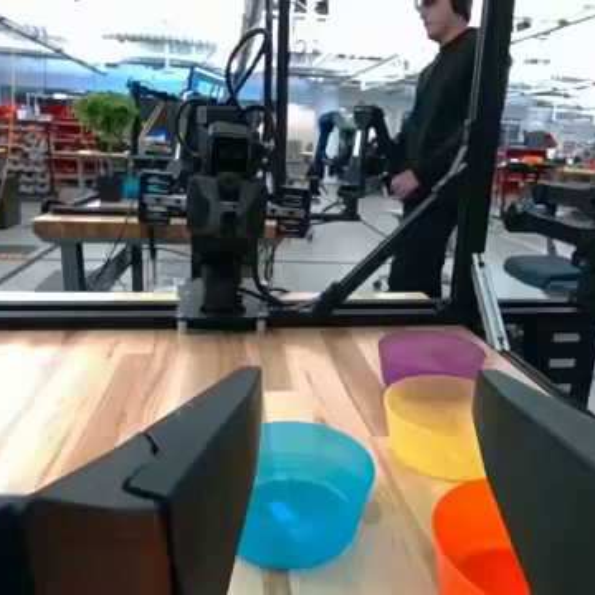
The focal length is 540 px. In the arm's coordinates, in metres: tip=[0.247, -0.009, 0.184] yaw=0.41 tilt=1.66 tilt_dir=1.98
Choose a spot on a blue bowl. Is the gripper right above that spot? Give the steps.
Blue bowl: pixel (301, 486)
Spot straight below the gripper: below the image
Gap right in the image: about -0.024 m
Gap up in the image: about 0.257 m
Image right, in the arm's axes = (cos(yaw), sin(yaw)) = (cos(0.41), sin(0.41)) = (0.917, 0.399)
Image up, in the arm's axes = (-sin(yaw), cos(yaw)) = (-0.399, 0.917)
Move = gap right * image right + gap up * image up = -0.024 * (0.917, 0.399) + 0.257 * (-0.399, 0.917) = (-0.125, 0.226) m
New position = tip + move = (0.247, -0.009) + (-0.125, 0.226) = (0.122, 0.217) m
Distance to move = sqrt((-0.125)^2 + 0.226^2) = 0.258 m
Lined up (within 0.02 m)? 0.258 >= 0.02, so no
